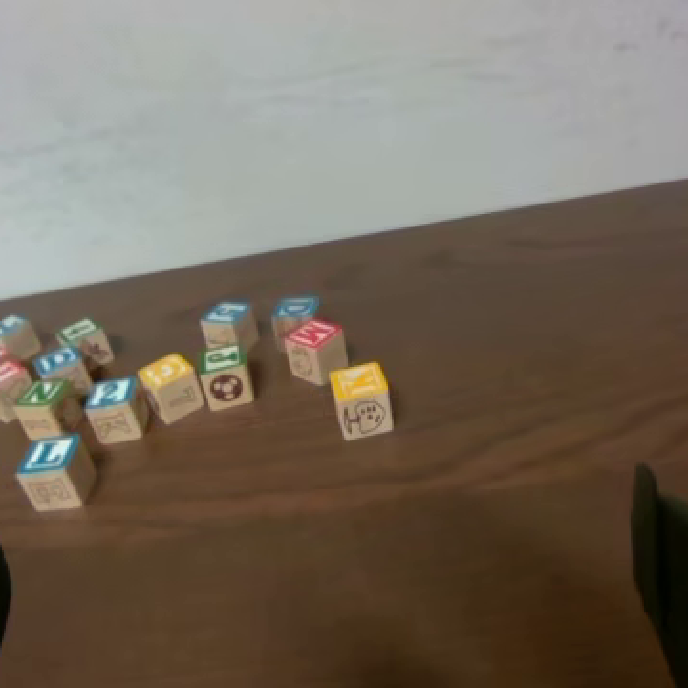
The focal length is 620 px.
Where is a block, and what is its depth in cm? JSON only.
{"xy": [360, 383], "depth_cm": 36.1}
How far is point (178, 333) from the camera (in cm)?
51.8
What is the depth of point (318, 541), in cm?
30.9
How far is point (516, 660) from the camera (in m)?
0.24
